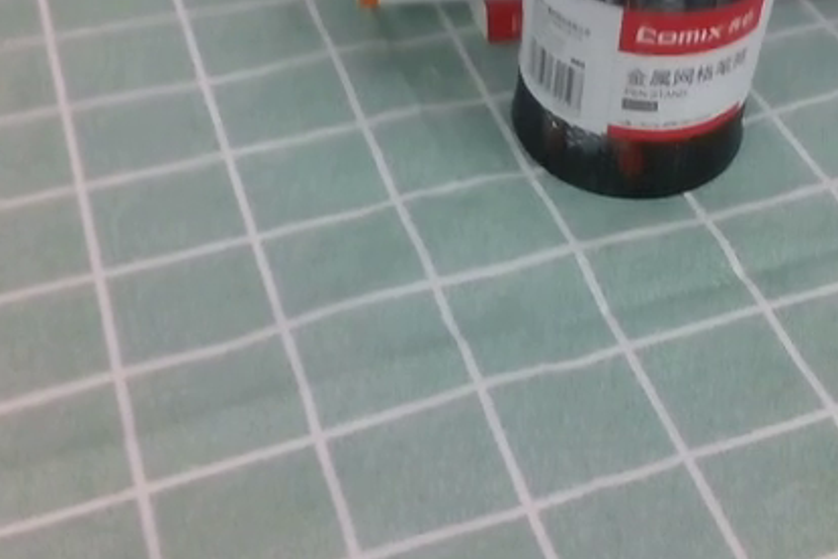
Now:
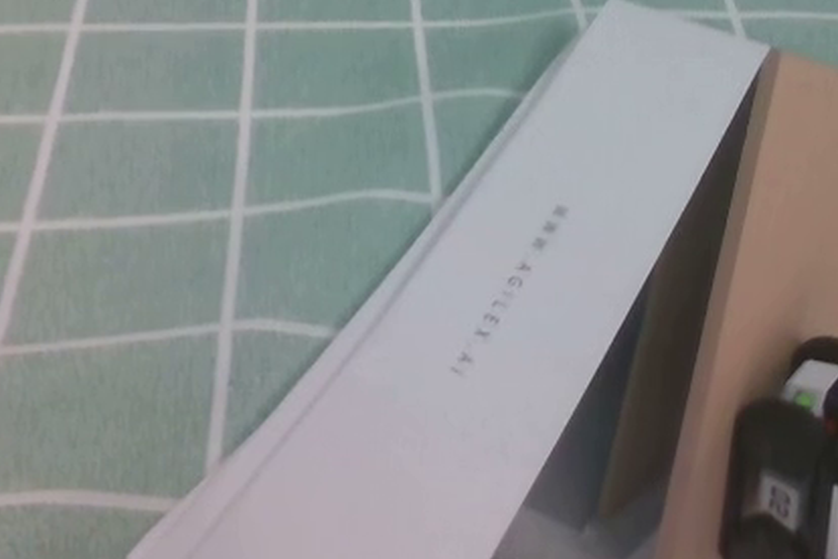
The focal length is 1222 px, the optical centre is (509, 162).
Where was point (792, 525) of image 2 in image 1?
out of view
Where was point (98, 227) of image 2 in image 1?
out of view
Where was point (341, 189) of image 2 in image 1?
out of view
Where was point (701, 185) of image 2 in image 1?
out of view
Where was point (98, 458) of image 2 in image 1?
out of view
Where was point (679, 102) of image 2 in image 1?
out of view
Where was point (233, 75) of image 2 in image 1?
out of view
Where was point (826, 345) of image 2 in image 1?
out of view
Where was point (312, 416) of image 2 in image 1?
out of view
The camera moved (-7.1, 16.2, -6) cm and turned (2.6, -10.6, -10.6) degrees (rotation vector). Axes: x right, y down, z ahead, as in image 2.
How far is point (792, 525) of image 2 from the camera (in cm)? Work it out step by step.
In image 1: out of view, so can't triangulate
Depth by eye ≈ 23.0 cm
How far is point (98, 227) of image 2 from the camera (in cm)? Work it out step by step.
In image 1: out of view, so can't triangulate
Depth by eye ≈ 29.6 cm
